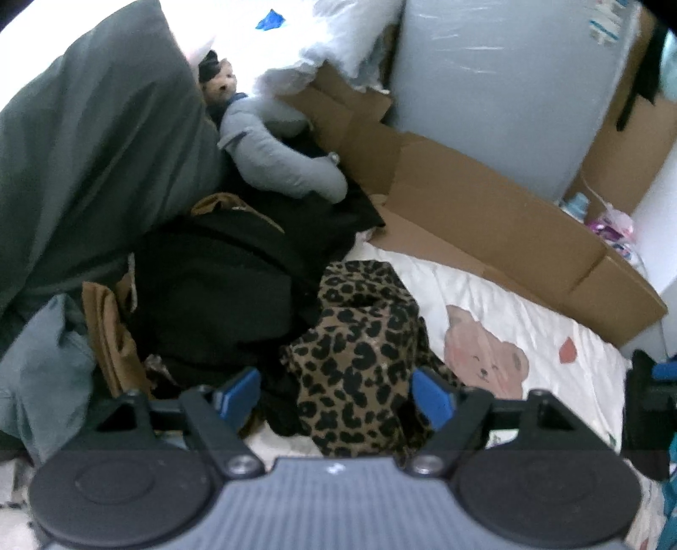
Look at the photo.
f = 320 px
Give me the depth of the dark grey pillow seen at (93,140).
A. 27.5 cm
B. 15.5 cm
A

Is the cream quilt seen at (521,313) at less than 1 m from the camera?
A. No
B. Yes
B

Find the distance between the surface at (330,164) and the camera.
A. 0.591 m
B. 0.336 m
A

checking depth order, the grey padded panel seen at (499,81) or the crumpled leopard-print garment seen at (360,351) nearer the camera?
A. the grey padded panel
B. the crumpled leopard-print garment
B

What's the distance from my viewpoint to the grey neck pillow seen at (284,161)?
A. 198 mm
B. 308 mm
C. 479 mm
C

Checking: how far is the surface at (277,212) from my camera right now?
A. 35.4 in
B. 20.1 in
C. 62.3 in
B

